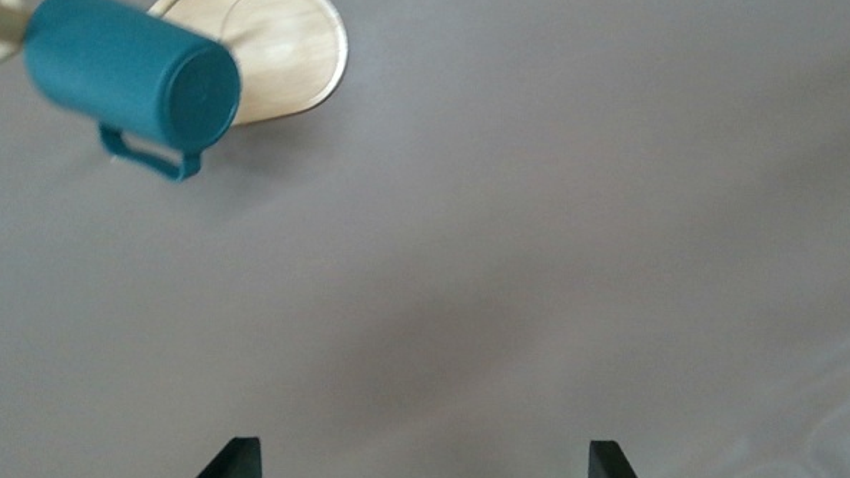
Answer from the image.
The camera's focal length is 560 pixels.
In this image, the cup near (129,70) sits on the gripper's left.
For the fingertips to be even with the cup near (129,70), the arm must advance 17.1 cm.
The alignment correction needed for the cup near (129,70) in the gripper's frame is 18.5 cm to the left and 14.8 cm up.
